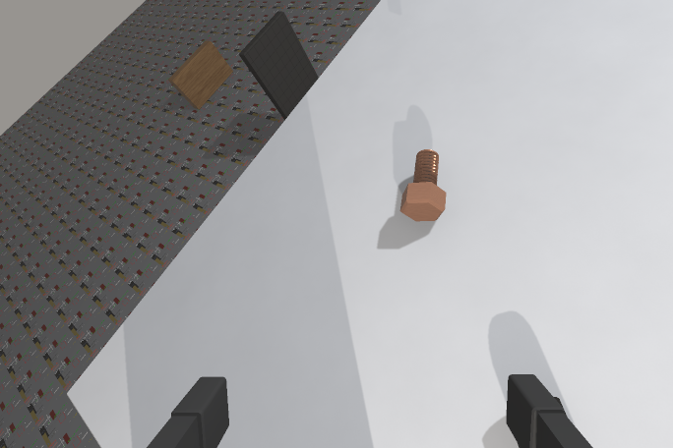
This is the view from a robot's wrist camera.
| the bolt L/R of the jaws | Right. |
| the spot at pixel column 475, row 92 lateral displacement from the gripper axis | 106 millimeters to the right. |
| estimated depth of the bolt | 279 millimeters. |
